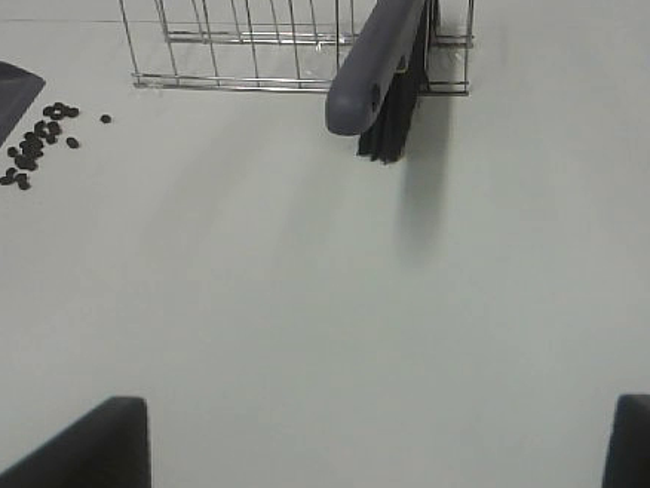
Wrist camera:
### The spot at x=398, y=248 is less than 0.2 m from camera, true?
no

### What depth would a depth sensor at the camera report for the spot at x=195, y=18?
Its depth is about 0.761 m.

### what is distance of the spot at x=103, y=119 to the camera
The camera is 0.637 m from the spot at x=103, y=119.

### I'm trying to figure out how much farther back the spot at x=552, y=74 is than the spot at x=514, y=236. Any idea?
Around 0.148 m, I think.

